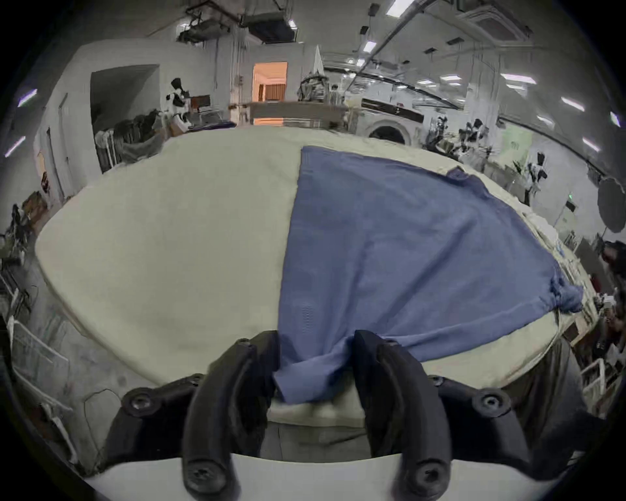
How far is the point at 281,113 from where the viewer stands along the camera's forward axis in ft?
3.737

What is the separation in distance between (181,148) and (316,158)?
0.443 metres

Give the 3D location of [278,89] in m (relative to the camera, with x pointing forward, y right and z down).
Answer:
(4.453, -1.113, -5.213)

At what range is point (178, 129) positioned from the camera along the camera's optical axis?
8.136 feet

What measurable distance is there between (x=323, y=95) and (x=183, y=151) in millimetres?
1243

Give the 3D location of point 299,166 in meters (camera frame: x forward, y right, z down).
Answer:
(0.321, -0.026, -0.157)

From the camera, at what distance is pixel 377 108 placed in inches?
45.56

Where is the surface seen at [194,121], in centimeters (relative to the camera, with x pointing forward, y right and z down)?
(358.5, -325.0, -355.4)

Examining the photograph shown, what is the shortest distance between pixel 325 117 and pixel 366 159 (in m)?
1.142

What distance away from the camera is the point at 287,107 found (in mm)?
1067

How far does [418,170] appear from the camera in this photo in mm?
413

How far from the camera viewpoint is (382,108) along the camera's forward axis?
115.2 centimetres

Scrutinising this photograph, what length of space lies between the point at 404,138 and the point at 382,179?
4.823 ft

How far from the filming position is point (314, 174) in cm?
29.0

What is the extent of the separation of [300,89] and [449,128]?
6.457 meters

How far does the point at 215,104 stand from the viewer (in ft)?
13.088

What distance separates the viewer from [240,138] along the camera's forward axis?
19.55 inches
